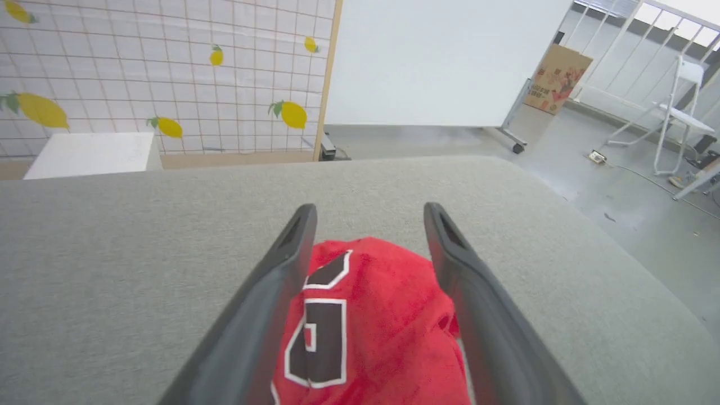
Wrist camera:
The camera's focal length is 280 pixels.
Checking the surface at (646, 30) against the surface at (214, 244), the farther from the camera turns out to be the surface at (646, 30).
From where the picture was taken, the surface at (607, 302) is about thirty-two centimetres away.
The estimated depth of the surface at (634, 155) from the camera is two hundred thirty centimetres.
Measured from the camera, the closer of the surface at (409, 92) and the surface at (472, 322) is the surface at (472, 322).
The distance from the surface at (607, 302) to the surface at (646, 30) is three hundred ninety-eight centimetres.
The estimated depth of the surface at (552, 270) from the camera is thirty-three centimetres.
